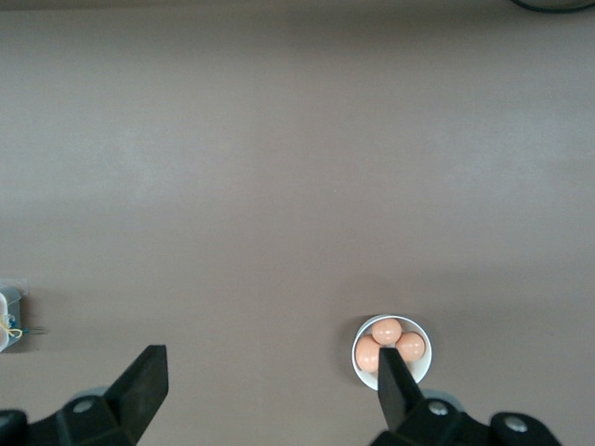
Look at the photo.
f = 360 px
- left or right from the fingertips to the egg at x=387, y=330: right
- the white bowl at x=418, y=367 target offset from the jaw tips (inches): right: 7.6, down: 7.8, forward: 13.8
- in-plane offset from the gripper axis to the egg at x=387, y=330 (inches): right: 5.6, down: 5.4
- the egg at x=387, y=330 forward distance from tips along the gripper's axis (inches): 13.6
